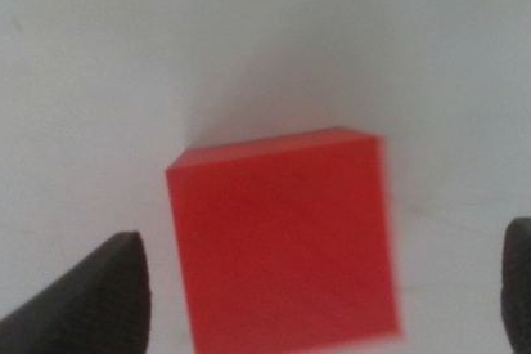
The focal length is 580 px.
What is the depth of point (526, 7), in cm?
18.4
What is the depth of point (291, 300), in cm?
14.6
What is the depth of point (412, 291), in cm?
18.7
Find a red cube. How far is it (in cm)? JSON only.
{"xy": [282, 238], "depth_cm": 14.4}
